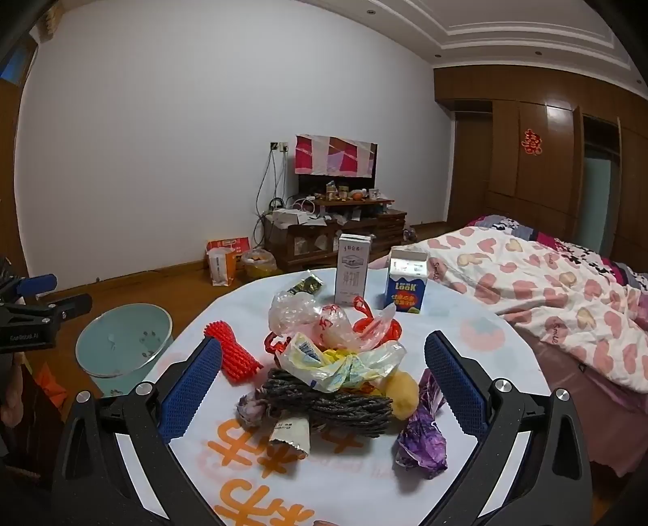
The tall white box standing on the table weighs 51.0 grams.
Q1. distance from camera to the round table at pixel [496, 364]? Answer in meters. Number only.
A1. 0.29

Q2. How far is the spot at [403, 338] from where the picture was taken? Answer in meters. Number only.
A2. 0.38

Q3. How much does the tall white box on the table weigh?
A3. The tall white box weighs 51.0 grams.

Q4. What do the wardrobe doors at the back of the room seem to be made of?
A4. Brown wood.

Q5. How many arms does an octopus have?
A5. An octopus has eight arms.

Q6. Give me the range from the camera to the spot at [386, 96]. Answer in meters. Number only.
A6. 2.49

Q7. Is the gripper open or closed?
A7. It is open.

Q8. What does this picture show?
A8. A robot gripper reaches toward a pile of plastic bags, wrappers and other items on a white-covered table in a bedroom, with a bed, a TV stand and wooden wardrobes behind.

